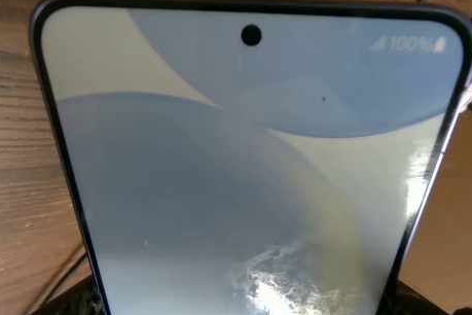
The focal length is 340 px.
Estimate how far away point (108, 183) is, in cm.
7.1
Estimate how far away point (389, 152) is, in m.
0.065
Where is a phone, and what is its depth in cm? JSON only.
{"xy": [253, 113], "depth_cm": 6.2}
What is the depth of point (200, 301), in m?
0.090
